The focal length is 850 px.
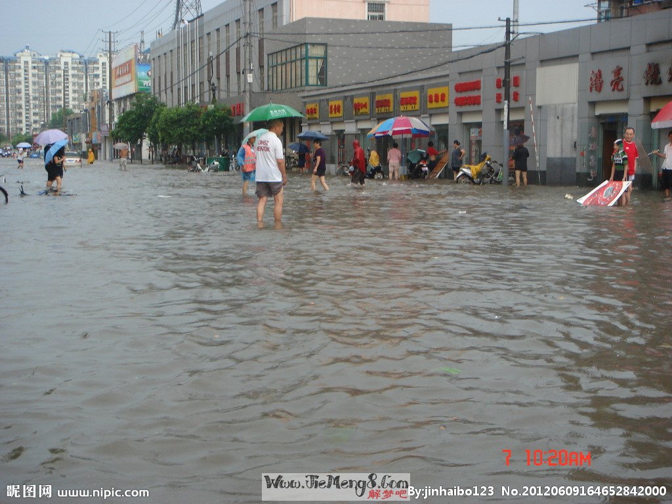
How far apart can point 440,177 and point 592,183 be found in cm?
943

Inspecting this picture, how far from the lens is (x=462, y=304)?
7.19 metres

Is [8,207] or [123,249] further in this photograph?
[8,207]

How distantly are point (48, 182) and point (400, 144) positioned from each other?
24699 millimetres

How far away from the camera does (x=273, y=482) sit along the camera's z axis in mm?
3566

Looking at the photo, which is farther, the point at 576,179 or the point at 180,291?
the point at 576,179

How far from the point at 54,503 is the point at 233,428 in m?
1.02

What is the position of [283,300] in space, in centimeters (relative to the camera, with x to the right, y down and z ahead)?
(-45, 42, 737)

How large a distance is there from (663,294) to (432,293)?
6.79 feet

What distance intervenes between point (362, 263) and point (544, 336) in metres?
3.82

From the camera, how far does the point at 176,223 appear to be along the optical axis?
49.2 ft

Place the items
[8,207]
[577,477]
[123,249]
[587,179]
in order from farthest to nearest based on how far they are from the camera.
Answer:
[587,179], [8,207], [123,249], [577,477]

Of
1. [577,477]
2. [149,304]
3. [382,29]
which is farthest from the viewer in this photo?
[382,29]

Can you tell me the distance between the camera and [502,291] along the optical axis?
25.6 ft

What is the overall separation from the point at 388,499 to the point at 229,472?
0.72 metres

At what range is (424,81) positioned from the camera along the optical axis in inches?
1661

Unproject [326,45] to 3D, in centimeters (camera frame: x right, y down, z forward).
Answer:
(-64, -1392, 5728)

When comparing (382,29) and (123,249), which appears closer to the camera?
(123,249)

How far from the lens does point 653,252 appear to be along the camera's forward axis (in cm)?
1056

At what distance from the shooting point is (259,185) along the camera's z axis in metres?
13.2

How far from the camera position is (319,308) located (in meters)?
7.02

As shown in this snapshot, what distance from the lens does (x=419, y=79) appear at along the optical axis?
42.2 meters

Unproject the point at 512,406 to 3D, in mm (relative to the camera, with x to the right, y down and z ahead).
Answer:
(935, 820, 4508)
